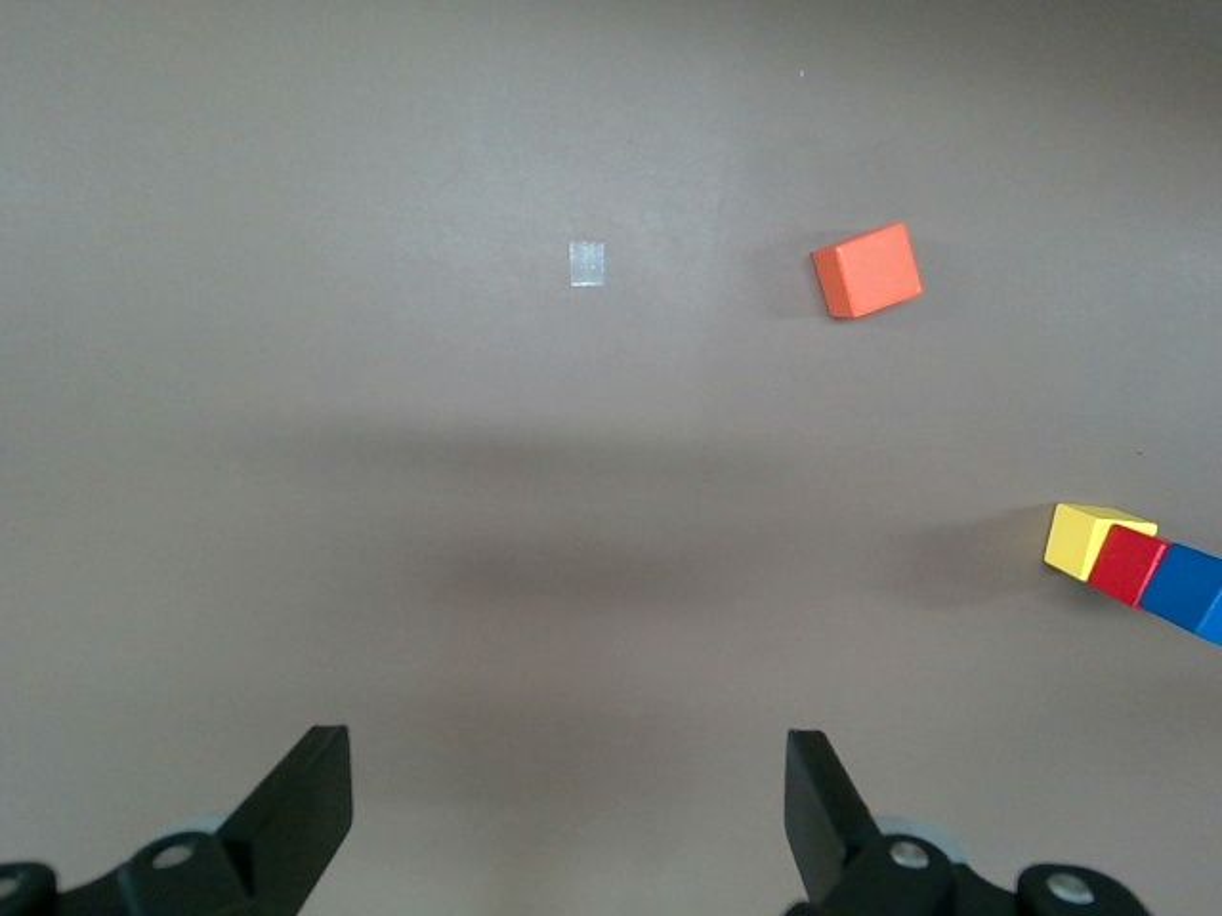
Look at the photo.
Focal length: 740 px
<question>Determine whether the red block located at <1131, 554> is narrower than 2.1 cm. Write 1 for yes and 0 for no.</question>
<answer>0</answer>
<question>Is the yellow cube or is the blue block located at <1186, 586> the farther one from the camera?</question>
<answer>yellow cube</answer>
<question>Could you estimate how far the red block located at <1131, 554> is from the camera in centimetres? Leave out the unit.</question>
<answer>51.2</answer>
